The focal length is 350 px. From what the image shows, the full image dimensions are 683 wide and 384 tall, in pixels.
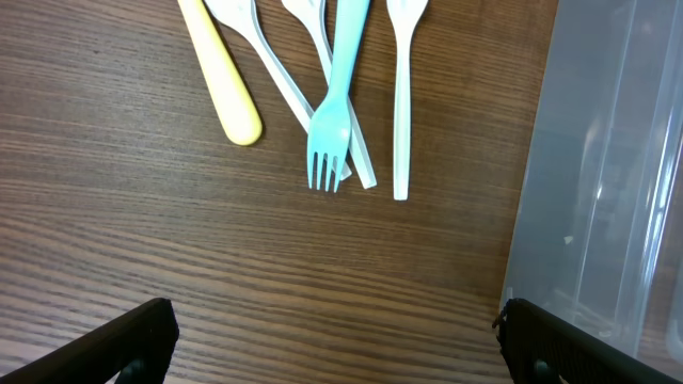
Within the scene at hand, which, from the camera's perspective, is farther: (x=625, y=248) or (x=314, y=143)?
(x=625, y=248)

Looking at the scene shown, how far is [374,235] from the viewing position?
221 millimetres

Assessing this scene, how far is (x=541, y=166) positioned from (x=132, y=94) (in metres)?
0.264

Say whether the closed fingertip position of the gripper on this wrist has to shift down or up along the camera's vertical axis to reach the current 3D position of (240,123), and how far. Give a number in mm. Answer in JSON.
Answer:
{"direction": "up", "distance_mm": 75}

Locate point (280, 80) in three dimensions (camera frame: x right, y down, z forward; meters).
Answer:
(-0.037, -0.068, 0.210)

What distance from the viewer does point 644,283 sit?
0.793 ft

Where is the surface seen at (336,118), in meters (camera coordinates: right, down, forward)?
(-0.003, -0.044, 0.206)

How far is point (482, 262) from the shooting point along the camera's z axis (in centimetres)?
22.9

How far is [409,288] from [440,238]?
38 mm

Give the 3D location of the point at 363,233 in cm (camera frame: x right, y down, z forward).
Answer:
(1.4, 2.5, 22.0)

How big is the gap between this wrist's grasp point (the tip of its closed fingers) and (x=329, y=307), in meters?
0.130

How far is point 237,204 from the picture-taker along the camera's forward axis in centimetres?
21.2

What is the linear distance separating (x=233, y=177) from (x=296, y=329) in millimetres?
102

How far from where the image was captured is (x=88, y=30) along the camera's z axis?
0.201 m

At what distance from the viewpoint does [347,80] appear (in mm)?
207

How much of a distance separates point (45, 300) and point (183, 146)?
12.1cm

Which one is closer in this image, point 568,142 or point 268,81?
point 268,81

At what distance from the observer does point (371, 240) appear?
0.221m

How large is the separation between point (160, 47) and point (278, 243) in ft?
0.451

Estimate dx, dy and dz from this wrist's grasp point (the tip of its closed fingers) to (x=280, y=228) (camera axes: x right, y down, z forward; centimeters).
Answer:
(-3.7, -1.2, 12.0)

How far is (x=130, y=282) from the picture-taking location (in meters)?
0.206

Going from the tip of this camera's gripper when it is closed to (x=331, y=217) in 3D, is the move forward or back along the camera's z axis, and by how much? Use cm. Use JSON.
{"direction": "forward", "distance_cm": 12.3}

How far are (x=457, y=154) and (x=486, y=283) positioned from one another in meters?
0.088

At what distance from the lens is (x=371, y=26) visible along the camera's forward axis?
0.219 metres
